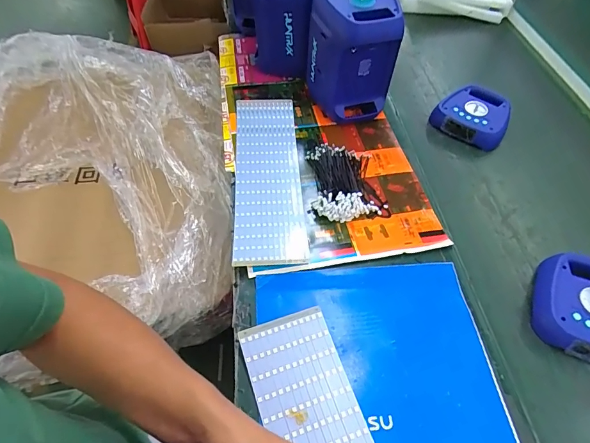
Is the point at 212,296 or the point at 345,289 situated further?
the point at 212,296

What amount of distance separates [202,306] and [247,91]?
55.0 cm

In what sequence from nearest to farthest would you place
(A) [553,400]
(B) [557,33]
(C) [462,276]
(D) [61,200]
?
(A) [553,400] → (C) [462,276] → (D) [61,200] → (B) [557,33]

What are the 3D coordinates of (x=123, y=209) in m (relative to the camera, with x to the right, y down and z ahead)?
(-0.517, -0.038, 1.165)

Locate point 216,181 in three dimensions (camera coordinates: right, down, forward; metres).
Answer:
(-0.240, -0.123, 1.182)

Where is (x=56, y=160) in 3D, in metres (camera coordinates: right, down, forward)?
(-0.720, -0.185, 1.165)

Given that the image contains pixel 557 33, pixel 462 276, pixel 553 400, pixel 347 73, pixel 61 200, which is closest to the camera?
pixel 553 400

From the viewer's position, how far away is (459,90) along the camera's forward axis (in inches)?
34.32

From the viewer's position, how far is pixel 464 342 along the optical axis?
58.2 cm

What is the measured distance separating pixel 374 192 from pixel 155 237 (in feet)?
2.117

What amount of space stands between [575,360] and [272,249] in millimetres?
495

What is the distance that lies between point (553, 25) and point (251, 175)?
1670 millimetres

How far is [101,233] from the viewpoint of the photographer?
121.8 cm

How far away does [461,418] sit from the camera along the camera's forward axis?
52.3 cm

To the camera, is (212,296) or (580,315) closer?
(580,315)

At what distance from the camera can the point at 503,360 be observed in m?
0.570

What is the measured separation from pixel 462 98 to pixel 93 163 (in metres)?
1.058

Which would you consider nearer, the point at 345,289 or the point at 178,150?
the point at 345,289

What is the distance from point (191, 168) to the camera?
121.6cm

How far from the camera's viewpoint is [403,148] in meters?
0.847

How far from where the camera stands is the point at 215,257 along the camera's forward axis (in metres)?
1.014

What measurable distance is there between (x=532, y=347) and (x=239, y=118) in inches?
27.37

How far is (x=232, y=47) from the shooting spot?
3.233ft
